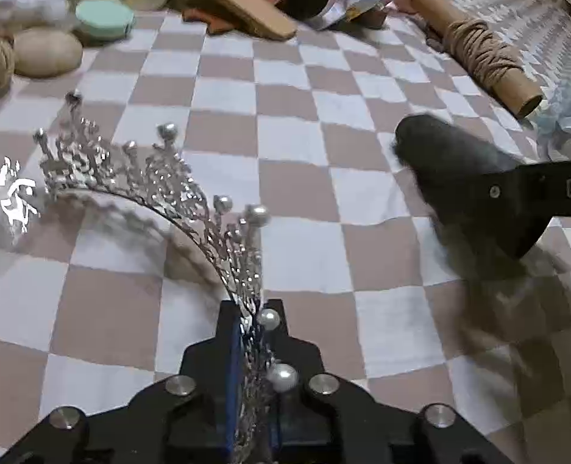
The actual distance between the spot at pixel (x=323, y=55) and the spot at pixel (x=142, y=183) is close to 220 millimeters.
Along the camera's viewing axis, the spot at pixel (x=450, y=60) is 358 millimeters out.
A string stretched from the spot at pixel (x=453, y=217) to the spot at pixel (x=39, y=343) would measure 206 millimeters.
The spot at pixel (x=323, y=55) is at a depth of 288 millimeters.
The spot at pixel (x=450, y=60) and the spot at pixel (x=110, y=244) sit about 389 millimeters from each other.
